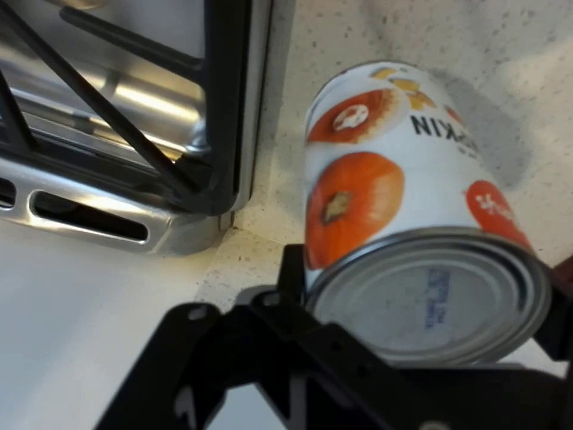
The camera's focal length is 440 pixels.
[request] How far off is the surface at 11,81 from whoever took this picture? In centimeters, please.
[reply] 35.4 cm
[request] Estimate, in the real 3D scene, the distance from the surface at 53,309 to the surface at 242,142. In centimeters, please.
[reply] 21.0 cm
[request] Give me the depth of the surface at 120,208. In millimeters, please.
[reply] 334 mm
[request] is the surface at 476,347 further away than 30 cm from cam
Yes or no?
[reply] No
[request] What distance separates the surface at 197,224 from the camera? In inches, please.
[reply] 13.6 in
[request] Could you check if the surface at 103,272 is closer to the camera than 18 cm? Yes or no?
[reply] No
